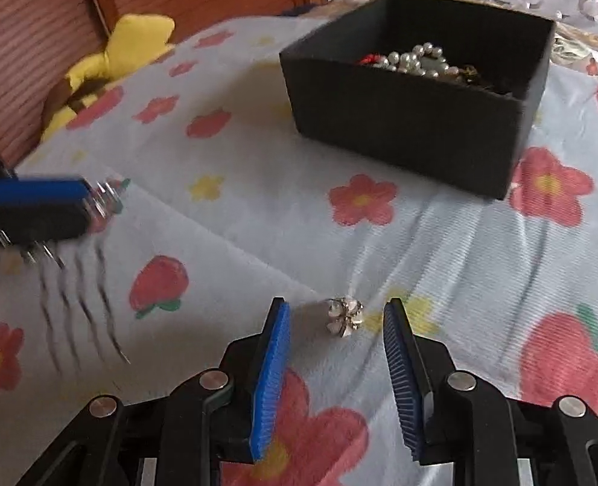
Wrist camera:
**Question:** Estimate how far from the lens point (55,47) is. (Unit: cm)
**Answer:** Maybe 62.5 cm.

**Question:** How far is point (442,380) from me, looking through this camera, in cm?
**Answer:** That's 7.9 cm.

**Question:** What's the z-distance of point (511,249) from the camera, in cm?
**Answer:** It's 14.4 cm away.

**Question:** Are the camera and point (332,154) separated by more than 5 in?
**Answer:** Yes.

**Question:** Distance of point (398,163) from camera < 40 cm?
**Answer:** Yes.

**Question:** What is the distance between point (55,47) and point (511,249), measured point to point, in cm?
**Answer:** Approximately 92.4 cm.

